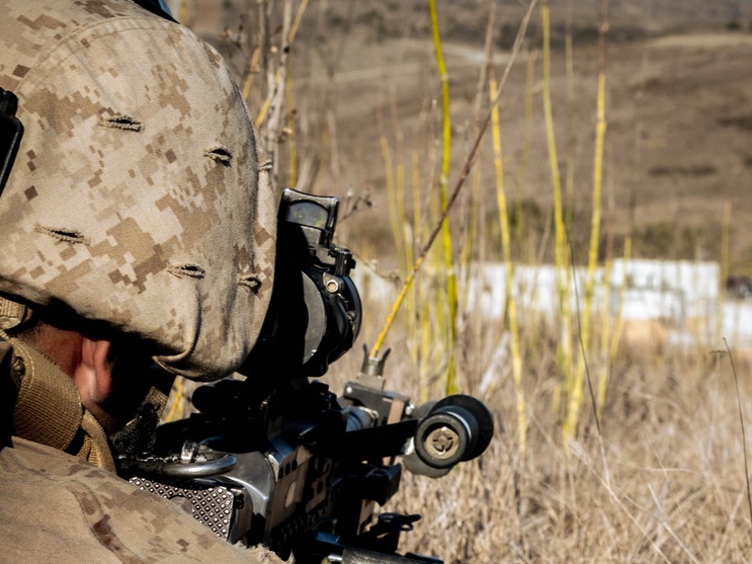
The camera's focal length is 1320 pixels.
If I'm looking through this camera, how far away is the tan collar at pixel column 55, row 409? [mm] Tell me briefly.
I'd say 796 mm.
